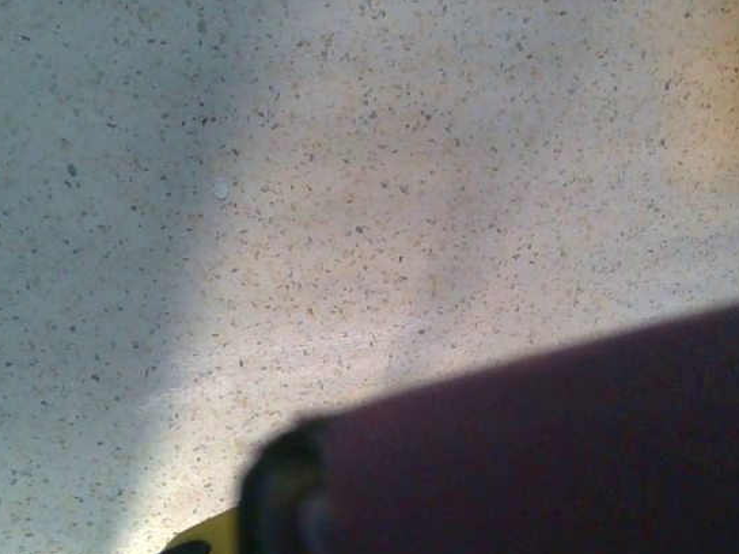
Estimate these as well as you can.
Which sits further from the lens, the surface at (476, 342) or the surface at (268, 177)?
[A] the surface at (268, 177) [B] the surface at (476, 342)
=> B
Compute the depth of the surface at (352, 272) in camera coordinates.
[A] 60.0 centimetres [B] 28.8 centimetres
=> B
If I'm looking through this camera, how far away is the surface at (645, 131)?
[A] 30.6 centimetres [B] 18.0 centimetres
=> A
